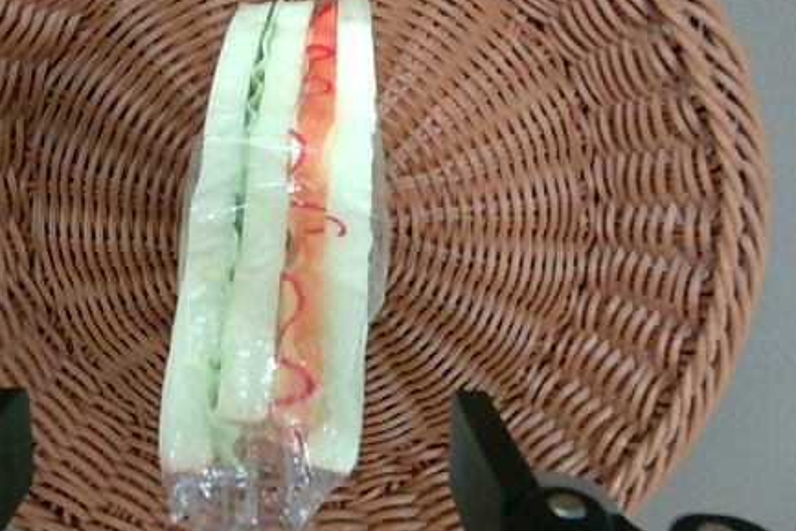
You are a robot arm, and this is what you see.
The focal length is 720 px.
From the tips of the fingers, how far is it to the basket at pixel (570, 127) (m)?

0.163 m

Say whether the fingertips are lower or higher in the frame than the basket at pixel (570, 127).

lower

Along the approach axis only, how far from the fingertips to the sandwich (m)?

0.025 m

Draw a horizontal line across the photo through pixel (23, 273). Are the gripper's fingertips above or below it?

below

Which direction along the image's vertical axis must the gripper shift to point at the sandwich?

up

